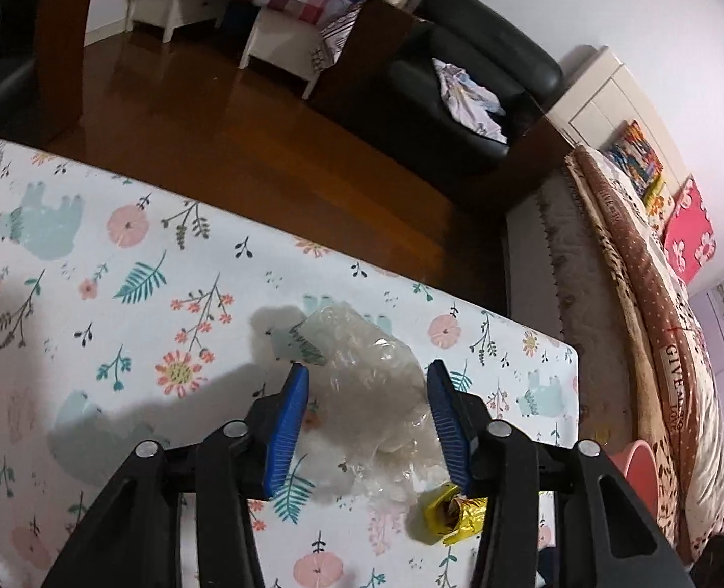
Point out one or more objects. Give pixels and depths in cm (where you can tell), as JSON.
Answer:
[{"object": "bed", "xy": [647, 336]}, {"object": "yellow bag", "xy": [455, 516], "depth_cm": 12.3}, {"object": "black armchair", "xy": [468, 71], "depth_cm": 108.3}, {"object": "floral tablecloth", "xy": [111, 310], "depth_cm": 10.7}]

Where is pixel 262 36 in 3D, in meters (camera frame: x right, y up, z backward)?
(-0.416, 1.053, -0.914)

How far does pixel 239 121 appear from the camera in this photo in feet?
2.968

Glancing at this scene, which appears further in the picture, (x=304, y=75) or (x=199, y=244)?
(x=304, y=75)

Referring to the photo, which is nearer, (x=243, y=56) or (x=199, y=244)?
(x=199, y=244)

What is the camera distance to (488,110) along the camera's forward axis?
40.40 inches

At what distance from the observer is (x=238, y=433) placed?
74 millimetres

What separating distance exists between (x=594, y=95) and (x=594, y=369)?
146.4cm

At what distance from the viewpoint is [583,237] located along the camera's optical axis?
0.728 meters

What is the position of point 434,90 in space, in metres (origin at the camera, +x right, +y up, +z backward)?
(0.249, 0.703, -0.902)

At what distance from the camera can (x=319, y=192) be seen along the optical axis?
3.002 feet

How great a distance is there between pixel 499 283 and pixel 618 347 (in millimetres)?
652

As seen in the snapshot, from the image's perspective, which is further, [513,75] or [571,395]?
[513,75]

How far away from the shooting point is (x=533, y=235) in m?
0.968

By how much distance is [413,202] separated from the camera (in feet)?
3.600

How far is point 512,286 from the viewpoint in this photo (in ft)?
3.139

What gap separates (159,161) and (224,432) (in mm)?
920

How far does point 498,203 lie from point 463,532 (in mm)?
1237
